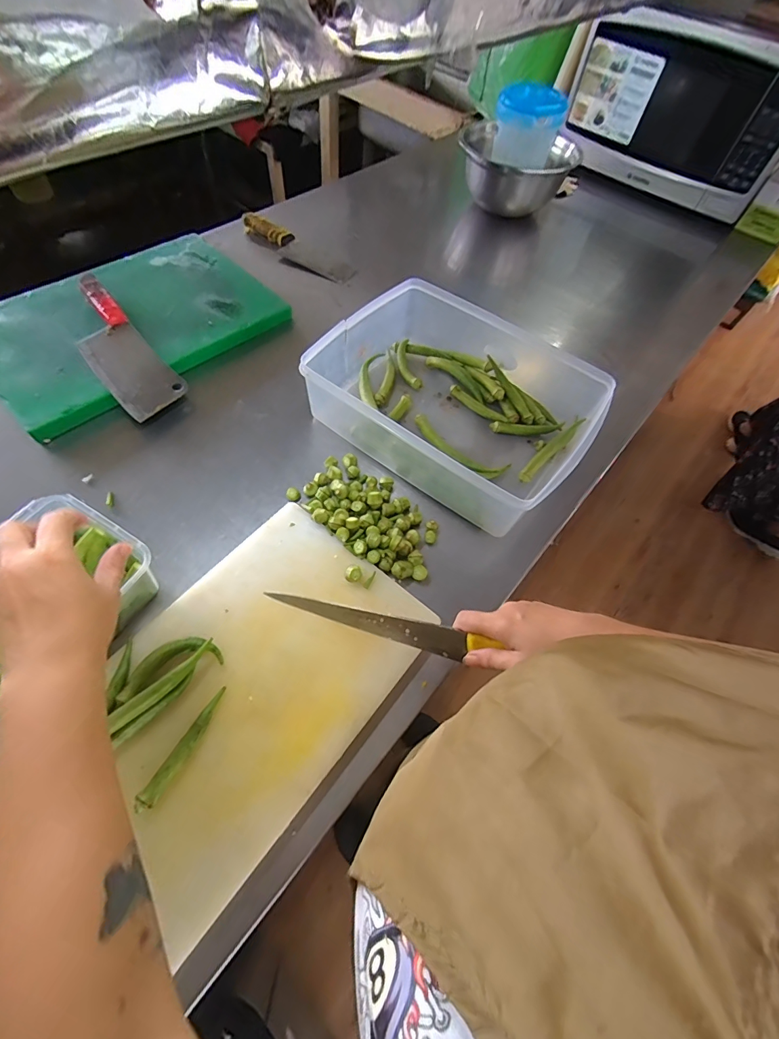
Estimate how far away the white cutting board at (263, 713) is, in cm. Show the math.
Edge pixels: (439, 617), (171, 969)
Real size ≈ 44.2 cm
Apparent size = √((439 − 171)² + (969 − 617)²) = 442 px
Focal length ≈ 420 px
Depth = focal length × real size ÷ apparent size = 420 × 44.2 ÷ 442 = 42.0 cm
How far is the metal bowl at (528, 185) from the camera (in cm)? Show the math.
Edge pixels: (464, 155), (582, 155)
Real size ≈ 27.6 cm
Apparent size = 582 − 464 = 118 px
Depth = focal length × real size ÷ apparent size = 420 × 27.6 ÷ 118 = 98.2 cm
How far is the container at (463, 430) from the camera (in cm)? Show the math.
Edge pixels: (335, 327), (571, 473)
Real size ≈ 40.5 cm
Apparent size = √((571 − 335)² + (473 − 327)²) = 278 px
Depth = focal length × real size ÷ apparent size = 420 × 40.5 ÷ 278 = 61.2 cm
